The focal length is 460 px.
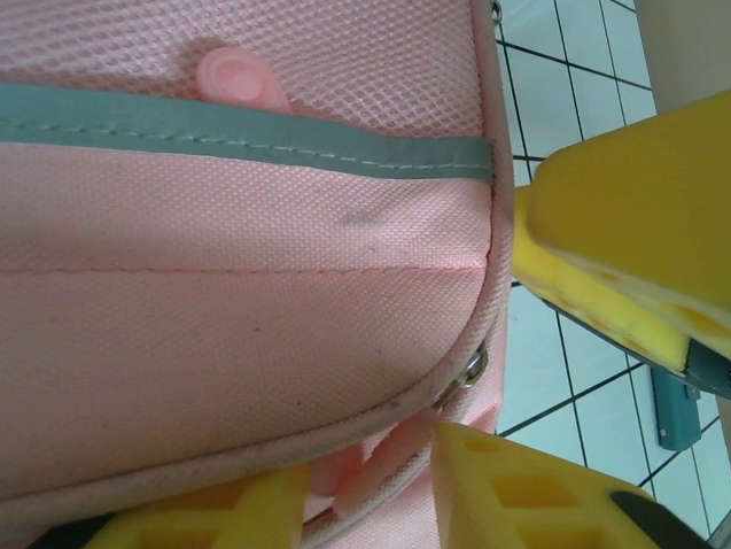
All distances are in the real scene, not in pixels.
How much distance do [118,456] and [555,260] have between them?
0.330 ft

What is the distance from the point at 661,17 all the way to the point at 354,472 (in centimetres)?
72.5

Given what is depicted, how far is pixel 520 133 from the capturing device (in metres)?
0.38

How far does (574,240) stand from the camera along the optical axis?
0.07 m

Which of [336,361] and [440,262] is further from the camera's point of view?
[440,262]

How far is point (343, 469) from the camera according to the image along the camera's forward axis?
8.6 cm

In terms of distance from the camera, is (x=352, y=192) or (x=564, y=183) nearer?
(x=564, y=183)

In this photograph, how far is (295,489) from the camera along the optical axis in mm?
70

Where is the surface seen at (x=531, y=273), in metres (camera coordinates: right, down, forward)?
(0.041, 0.000, 0.113)

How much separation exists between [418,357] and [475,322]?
14 millimetres

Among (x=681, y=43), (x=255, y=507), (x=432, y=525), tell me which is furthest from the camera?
(x=681, y=43)

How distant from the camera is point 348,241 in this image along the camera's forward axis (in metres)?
0.10

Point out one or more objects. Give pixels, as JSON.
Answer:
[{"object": "grey reflective strip", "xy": [230, 128]}, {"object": "metal slider ring", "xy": [472, 369]}]

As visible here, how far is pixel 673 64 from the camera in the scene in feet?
1.89

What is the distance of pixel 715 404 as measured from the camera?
532 millimetres

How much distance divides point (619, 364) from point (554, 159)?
1.337 feet

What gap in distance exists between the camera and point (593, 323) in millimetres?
122

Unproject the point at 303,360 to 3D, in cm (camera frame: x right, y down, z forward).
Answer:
(-1.0, 1.4, 7.7)
